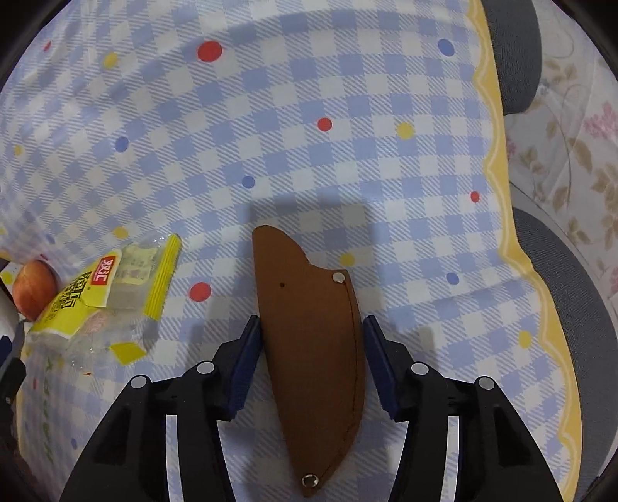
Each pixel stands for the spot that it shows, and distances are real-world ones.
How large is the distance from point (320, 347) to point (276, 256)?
0.177 feet

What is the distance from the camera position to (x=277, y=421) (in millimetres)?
93

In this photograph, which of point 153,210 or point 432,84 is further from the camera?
point 153,210

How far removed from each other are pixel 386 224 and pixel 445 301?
66 millimetres

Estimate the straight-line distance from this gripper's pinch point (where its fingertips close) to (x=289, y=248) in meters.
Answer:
0.047

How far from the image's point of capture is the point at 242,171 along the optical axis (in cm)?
15.1

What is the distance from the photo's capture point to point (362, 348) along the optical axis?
111mm

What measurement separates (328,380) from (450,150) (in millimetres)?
171

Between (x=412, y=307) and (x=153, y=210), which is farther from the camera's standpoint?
(x=153, y=210)

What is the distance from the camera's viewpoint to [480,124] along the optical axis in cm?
12.5

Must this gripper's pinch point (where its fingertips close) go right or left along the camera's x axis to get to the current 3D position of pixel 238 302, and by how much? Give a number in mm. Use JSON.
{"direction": "left", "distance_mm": 44}

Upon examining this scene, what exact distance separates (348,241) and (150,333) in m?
0.143

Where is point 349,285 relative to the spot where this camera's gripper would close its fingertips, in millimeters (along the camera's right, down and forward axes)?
(20, -24, 1)

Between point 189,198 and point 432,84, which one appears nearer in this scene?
point 432,84

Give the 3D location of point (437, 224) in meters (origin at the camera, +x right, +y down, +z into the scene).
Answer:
(0.091, -0.028, 0.154)

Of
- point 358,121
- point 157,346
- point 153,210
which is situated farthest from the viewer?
point 153,210

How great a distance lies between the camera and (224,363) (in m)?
0.080

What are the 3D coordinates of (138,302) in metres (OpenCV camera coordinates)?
(-0.118, 0.027, 0.129)

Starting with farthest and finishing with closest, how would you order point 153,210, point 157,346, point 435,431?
point 153,210
point 157,346
point 435,431

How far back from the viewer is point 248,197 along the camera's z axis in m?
0.161

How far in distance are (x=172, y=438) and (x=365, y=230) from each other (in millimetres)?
174

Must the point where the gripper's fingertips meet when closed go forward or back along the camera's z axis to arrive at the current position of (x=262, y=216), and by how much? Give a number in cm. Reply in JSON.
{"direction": "forward", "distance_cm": 3.8}

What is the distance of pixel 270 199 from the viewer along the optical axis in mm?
162

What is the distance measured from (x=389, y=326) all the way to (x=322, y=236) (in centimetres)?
7.4

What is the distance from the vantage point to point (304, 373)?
0.105 m

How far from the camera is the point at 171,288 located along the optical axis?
140 millimetres

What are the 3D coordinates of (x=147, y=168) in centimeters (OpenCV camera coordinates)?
(-11.9, -6.9, 13.2)
